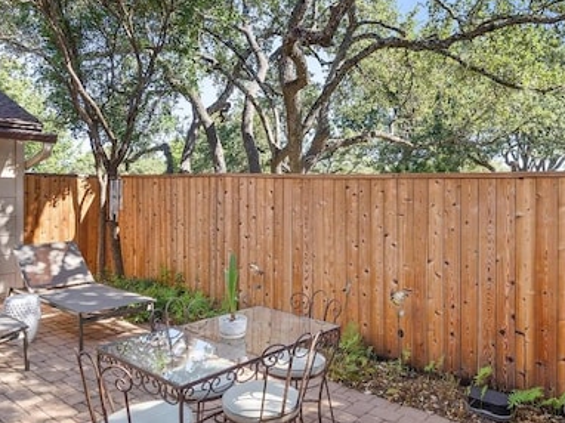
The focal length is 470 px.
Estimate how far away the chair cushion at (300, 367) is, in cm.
315.0
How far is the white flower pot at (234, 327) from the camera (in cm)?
334.3
